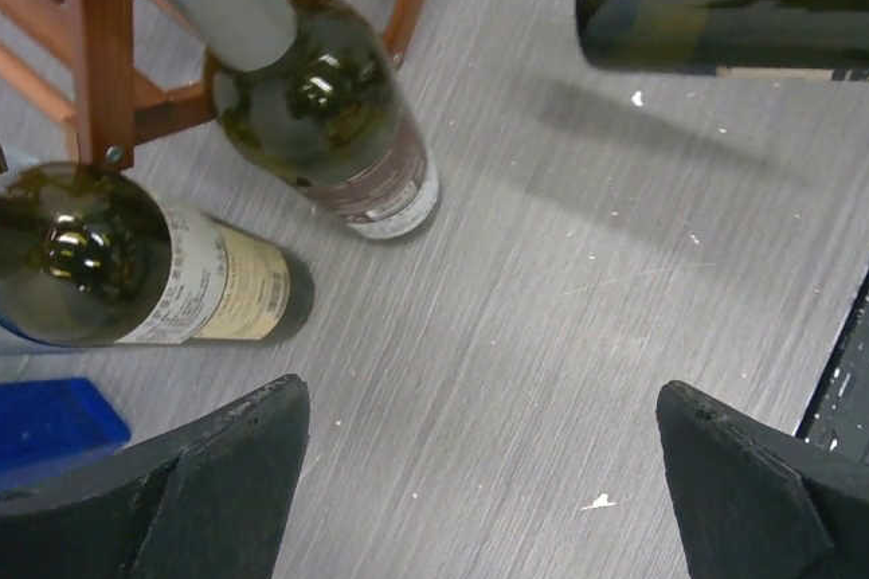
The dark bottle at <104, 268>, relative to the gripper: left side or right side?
left
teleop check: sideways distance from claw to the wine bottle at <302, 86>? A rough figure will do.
left 6 cm
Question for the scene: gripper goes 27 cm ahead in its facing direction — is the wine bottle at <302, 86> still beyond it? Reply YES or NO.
NO
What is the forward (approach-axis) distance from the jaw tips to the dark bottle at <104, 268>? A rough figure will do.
7 cm
